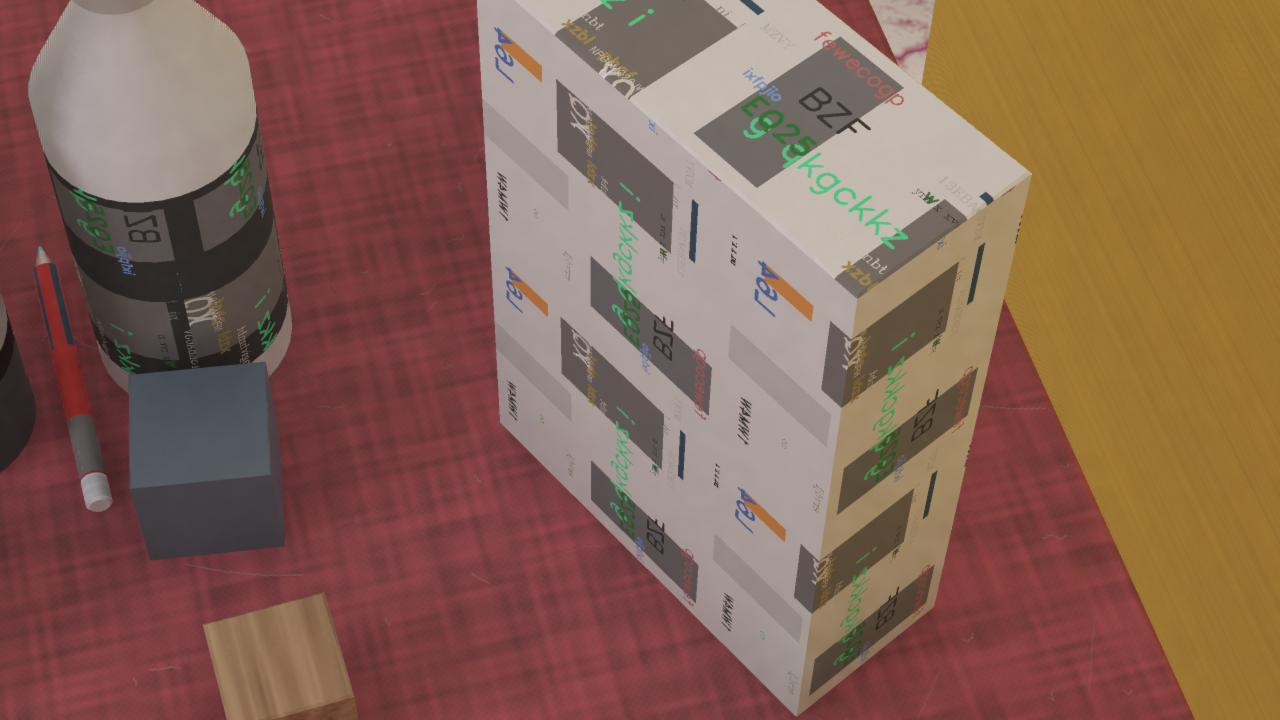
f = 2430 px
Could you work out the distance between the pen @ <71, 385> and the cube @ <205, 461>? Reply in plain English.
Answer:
Somewhere around 8.5 centimetres.
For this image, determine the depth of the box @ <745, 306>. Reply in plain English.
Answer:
64.1 centimetres, roughly.
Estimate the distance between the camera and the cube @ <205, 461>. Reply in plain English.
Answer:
Close to 77.1 centimetres.
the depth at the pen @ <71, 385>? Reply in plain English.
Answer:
Roughly 83.0 centimetres from the viewpoint.
